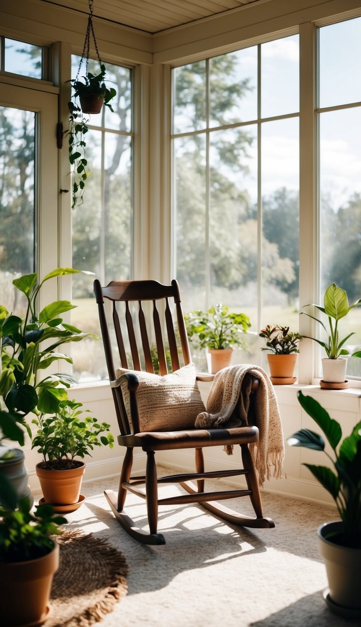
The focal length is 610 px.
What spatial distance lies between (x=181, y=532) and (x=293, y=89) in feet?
8.03

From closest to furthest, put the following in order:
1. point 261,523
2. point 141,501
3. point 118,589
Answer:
point 118,589
point 261,523
point 141,501

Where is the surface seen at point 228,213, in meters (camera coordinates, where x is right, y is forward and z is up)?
(0.30, 3.79, 0.62)

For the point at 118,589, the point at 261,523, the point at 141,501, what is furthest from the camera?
the point at 141,501

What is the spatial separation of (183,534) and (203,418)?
540 millimetres

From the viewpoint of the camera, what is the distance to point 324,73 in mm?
3314

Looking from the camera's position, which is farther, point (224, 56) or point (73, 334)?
point (224, 56)

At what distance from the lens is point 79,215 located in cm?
369

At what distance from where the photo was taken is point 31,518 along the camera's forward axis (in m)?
2.01

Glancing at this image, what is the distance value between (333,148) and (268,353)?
118cm

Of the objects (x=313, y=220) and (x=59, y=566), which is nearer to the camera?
(x=59, y=566)

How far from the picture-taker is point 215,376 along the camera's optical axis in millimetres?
3119

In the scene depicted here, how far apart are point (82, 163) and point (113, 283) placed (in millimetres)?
796

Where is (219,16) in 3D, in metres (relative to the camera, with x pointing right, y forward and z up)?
(0.24, 3.67, 1.78)

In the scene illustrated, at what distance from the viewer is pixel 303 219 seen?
3.37m

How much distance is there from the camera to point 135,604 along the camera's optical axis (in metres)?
2.18

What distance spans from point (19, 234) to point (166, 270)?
105 cm

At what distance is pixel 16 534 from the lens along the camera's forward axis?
6.40ft

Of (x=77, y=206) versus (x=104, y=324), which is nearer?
(x=104, y=324)

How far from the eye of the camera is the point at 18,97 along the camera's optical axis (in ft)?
10.9

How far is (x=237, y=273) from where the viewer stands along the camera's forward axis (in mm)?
3752

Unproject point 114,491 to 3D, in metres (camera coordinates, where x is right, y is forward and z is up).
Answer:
(-0.37, 3.43, -1.00)

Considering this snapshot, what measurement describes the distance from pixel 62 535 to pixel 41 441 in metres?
0.52
